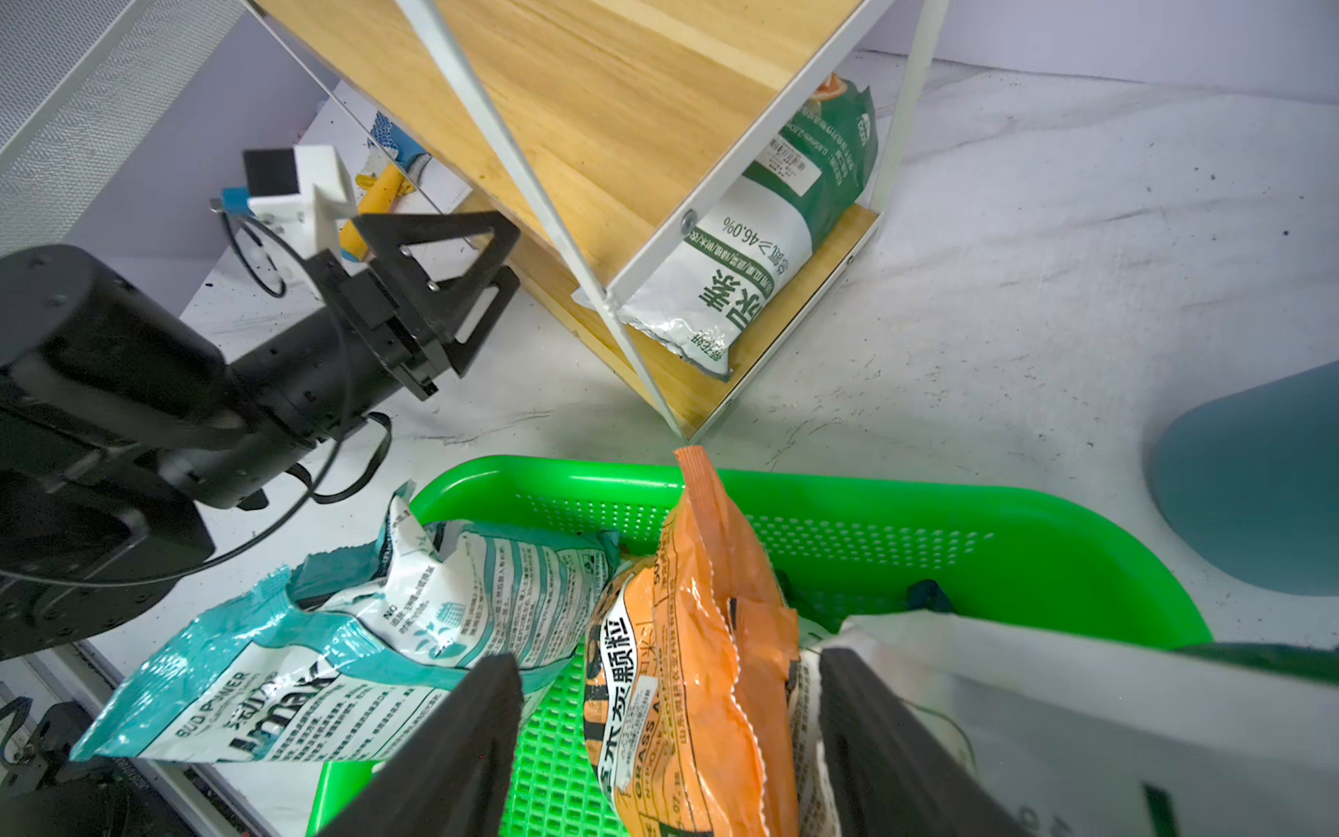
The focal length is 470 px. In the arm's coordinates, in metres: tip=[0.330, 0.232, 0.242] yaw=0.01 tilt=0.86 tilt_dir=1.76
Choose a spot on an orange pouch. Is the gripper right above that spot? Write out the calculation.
Orange pouch: pixel (697, 615)
Where the gripper would land: (705, 650)
Offset right in the image ~ -0.003 m
Offset up in the image ~ 0.011 m
Image right, in the arm's axes = (cos(yaw), sin(yaw)) = (cos(0.01), sin(0.01)) = (1.000, 0.010)
Image up, in the arm's axes = (-sin(yaw), cos(yaw)) = (-0.010, 1.000)
Move = offset right * image right + offset up * image up = -0.003 * (1.000, 0.010) + 0.011 * (-0.010, 1.000) = (-0.003, 0.011) m
New position = tip + move = (0.330, 0.232) + (-0.003, 0.011) = (0.327, 0.243) m
Distance to move = sqrt((-0.003)**2 + 0.011**2) = 0.011 m
Lined up (within 0.02 m)? 0.011 < 0.02, so yes
